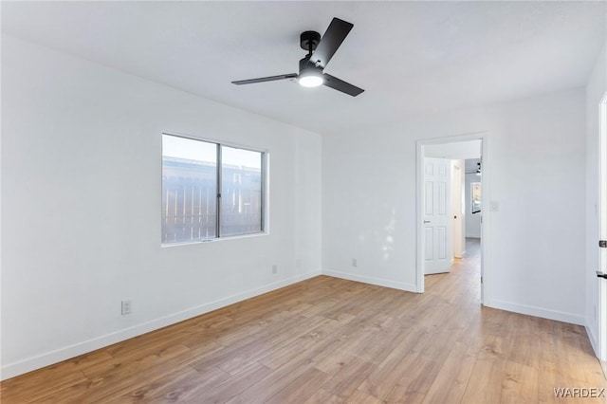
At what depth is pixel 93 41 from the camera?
220cm

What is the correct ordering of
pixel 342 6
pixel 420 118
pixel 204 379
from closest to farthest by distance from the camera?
pixel 342 6 → pixel 204 379 → pixel 420 118

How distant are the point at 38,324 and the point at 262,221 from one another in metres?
2.58

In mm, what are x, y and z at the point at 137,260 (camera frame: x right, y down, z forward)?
(-1659, 581, 2824)

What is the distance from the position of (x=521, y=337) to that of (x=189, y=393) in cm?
302

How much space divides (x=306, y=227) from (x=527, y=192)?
3072mm

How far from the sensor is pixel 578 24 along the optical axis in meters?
1.94

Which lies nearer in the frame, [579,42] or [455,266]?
[579,42]

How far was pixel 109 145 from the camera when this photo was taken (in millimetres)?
2652

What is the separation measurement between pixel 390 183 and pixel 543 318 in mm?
2435

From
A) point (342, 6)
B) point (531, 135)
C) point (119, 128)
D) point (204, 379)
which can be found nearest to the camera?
point (342, 6)

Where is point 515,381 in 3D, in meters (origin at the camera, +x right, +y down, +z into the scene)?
(1.55, 1.31, 2.07)

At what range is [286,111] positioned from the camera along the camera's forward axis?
3885 millimetres

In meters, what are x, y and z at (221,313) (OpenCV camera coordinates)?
(-0.98, 1.32, 3.37)

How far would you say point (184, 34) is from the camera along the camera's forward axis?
209 cm

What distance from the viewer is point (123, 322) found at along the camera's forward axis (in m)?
2.71

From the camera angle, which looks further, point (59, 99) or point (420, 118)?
point (420, 118)

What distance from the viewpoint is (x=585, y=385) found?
2.02m

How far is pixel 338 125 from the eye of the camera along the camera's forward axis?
15.1 ft

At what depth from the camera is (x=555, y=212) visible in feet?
10.4

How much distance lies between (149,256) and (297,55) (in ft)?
7.94

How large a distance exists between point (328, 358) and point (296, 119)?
320cm

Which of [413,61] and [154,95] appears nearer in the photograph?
[413,61]
